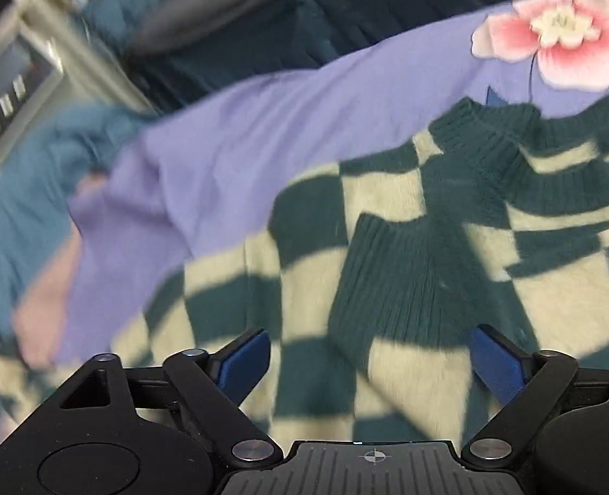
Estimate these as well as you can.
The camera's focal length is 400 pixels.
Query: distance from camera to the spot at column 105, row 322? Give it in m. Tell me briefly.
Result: Estimated at 0.34 metres.
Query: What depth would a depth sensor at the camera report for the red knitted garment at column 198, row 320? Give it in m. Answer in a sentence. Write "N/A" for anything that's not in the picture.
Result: N/A
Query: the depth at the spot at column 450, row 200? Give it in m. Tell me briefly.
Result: Estimated at 0.21 metres.
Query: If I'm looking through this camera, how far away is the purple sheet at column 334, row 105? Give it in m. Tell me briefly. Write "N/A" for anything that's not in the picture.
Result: 0.33 metres, roughly.
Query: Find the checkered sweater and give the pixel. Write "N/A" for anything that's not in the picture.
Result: column 545, row 257
